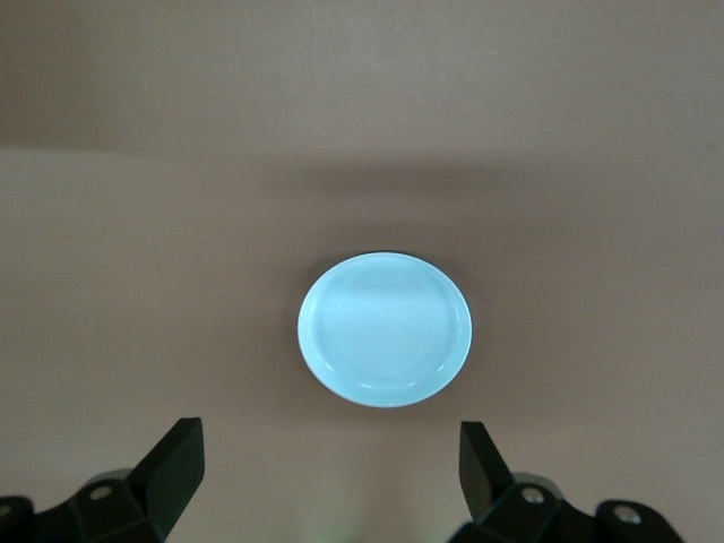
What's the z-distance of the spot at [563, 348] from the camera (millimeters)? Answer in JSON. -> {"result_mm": 480}
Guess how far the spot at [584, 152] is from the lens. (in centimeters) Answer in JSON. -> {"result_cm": 41.0}
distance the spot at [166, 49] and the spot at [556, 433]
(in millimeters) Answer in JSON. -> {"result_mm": 585}
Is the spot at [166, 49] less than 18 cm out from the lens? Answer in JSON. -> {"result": false}
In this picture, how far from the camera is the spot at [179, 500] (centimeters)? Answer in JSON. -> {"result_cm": 13.1}
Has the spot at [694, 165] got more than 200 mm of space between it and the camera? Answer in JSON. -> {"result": true}
